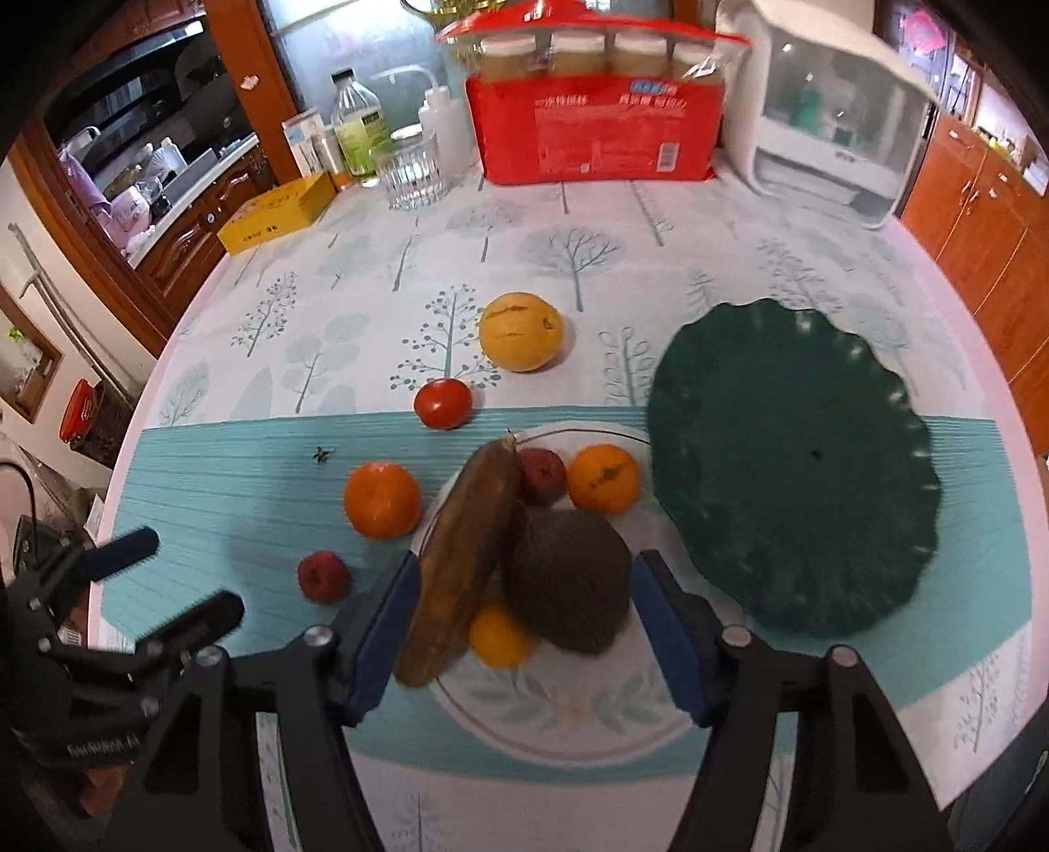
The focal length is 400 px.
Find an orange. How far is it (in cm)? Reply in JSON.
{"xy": [602, 474], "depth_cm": 20.0}
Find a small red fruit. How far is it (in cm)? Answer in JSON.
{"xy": [326, 580], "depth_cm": 19.8}
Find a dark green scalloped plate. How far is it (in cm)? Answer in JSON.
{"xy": [795, 480], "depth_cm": 21.1}
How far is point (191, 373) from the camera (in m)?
0.335
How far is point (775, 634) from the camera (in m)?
0.180
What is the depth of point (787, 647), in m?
0.176
